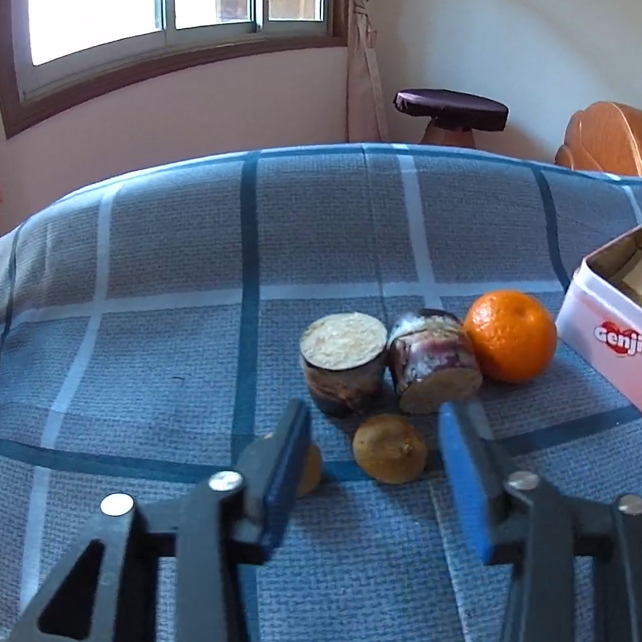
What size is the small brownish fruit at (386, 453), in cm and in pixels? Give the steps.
True span ≈ 2.5 cm
Opposite edges: (366, 474), (414, 426)
Apparent span = √((414 - 366)² + (474 - 426)²) = 68 px
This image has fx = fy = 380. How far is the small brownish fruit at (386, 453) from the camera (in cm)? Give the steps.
Distance from the camera = focal length × true span / apparent span = 380 × 2.5 / 68 = 14.0 cm
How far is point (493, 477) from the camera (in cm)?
7.6
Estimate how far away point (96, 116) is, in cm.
70.0
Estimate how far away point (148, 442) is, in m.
0.139
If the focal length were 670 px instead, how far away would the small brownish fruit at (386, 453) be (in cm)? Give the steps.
Distance from the camera = focal length × true span / apparent span = 670 × 2.5 / 68 = 24.6 cm
